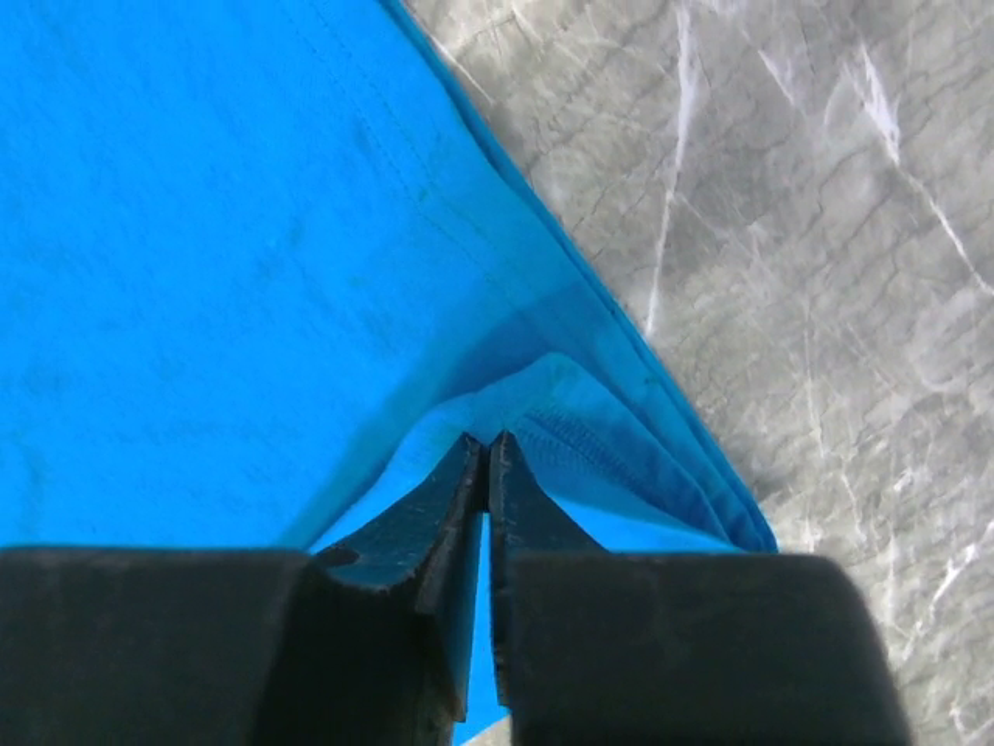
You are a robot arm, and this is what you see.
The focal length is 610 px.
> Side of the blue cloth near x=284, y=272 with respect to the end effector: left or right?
left
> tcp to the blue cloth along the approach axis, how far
4.1 cm
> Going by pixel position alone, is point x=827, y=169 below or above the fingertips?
above
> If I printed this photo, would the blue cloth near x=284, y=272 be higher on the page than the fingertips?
yes
